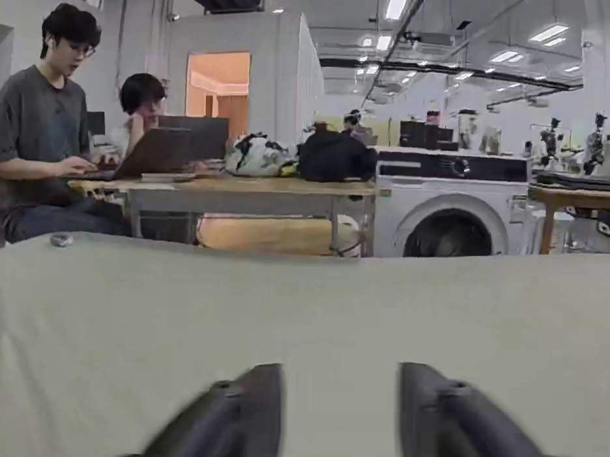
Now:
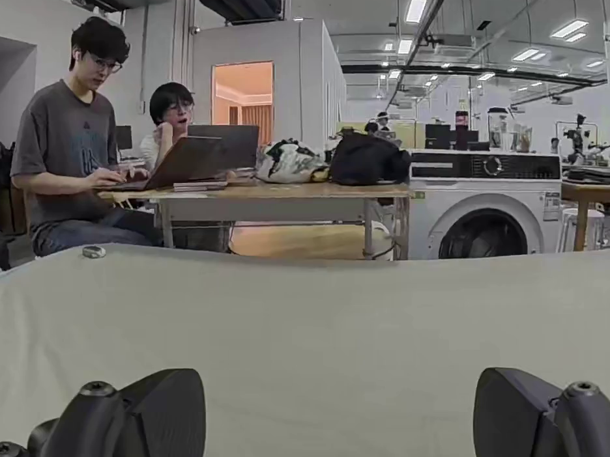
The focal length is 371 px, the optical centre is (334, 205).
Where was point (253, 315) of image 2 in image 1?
[214, 308]
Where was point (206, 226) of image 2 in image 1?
[174, 216]
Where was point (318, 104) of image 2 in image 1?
[293, 97]
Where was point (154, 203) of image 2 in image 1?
[122, 193]
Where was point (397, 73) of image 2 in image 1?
[374, 69]
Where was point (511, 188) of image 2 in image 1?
[477, 189]
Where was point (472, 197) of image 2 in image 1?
[438, 197]
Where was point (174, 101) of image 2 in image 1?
[143, 93]
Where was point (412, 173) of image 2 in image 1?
[380, 171]
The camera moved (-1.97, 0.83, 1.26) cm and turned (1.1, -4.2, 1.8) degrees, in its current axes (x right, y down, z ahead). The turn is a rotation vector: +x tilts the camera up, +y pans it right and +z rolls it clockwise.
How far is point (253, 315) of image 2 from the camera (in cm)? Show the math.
In image 1: (214, 308)
Lens distortion: too large to triangulate
Estimated depth ≈ 60.4 cm
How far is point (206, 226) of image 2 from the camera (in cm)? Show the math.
In image 1: (174, 216)
Lens distortion: too large to triangulate
Estimated depth ≈ 154.8 cm
